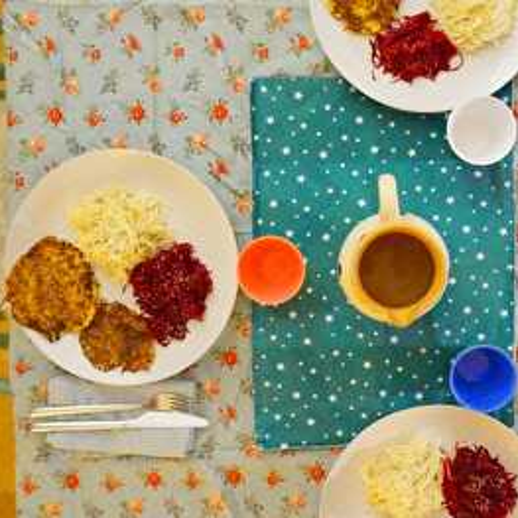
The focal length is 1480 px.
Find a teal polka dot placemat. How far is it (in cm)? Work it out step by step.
Position in the image: (320, 211)
Edge pixels: (363, 428), (367, 101)
Size in pixels = sqrt((367 - 363)^2 + (428 - 101)^2) = 327 px
True size: about 39.0 cm
Distance = focal length * true size / size in pixels = 1480 * 39.0 / 327 = 176.5 cm
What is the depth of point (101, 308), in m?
1.716
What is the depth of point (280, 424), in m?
1.760
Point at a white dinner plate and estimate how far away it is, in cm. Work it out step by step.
Position in the image: (182, 223)
Edge pixels: (71, 160), (205, 351)
Size in pixels = sqrt((205 - 71)^2 + (351 - 160)^2) = 233 px
True size: about 27.1 cm
Distance = focal length * true size / size in pixels = 1480 * 27.1 / 233 = 172.1 cm
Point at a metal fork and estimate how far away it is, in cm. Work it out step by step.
Position in the image: (107, 408)
Edge pixels: (30, 414), (190, 400)
Size in pixels = sqrt((190 - 30)^2 + (414 - 400)^2) = 161 px
True size: about 18.7 cm
Distance = focal length * true size / size in pixels = 1480 * 18.7 / 161 = 171.9 cm
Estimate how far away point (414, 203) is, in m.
1.764
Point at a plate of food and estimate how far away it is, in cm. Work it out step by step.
Position in the image: (121, 266)
Edge pixels: (46, 176), (197, 359)
Size in pixels = sqrt((197 - 46)^2 + (359 - 176)^2) = 237 px
True size: about 27.5 cm
Distance = focal length * true size / size in pixels = 1480 * 27.5 / 237 = 171.7 cm
